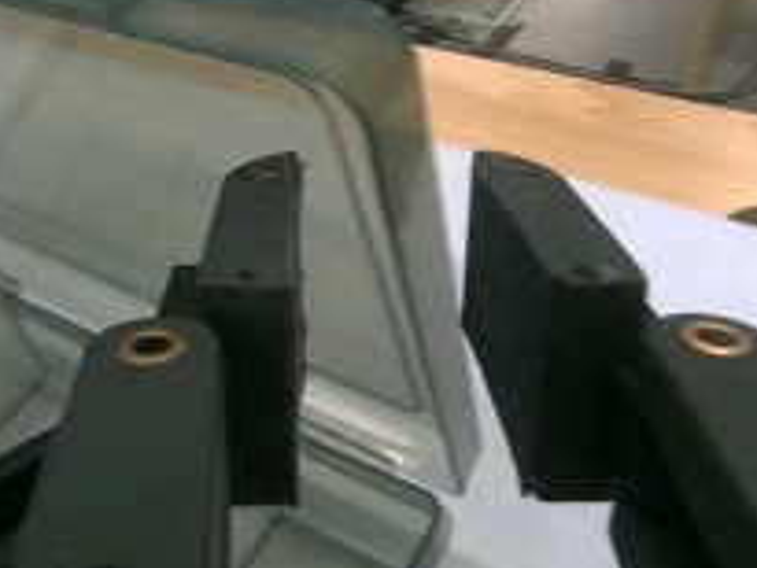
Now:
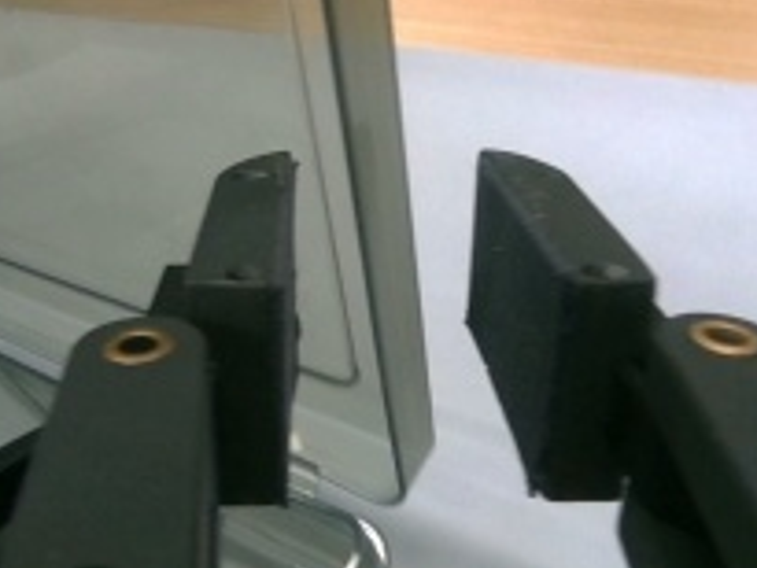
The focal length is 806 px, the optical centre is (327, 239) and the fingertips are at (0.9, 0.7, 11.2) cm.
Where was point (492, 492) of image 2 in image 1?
[488, 491]
